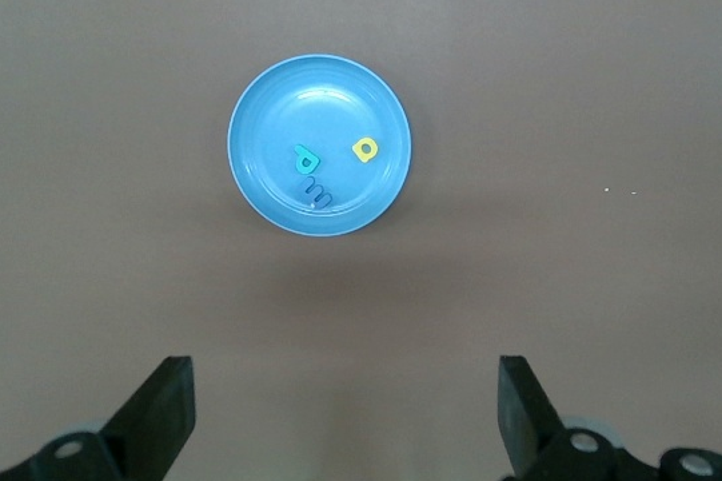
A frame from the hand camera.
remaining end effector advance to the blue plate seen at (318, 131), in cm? That'd be 41.4cm.
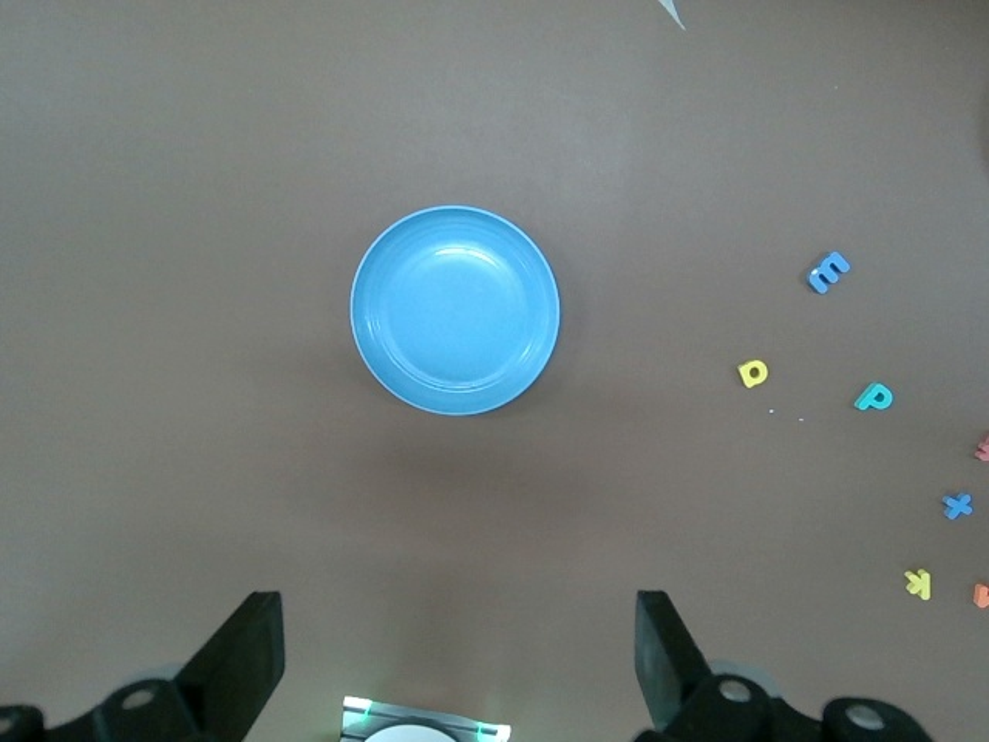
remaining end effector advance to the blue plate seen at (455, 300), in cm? That'd be 42.3cm.
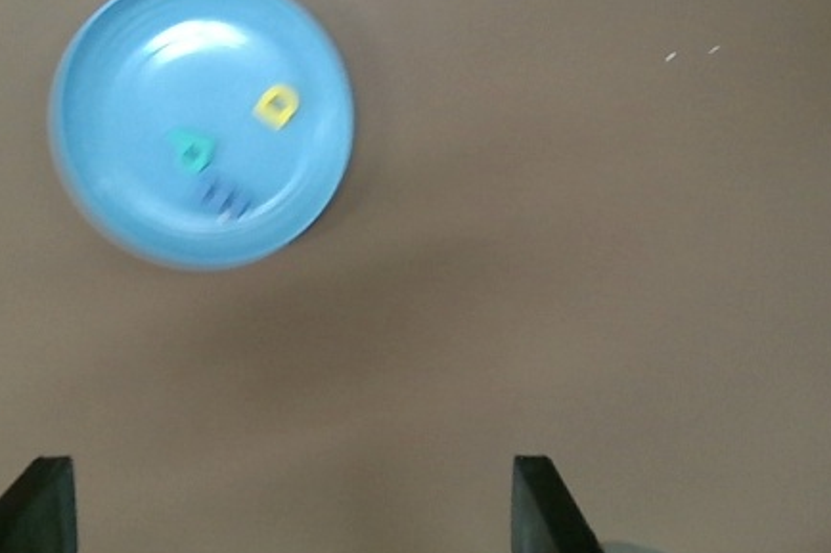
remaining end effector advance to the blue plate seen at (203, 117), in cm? That'd be 35.5cm.
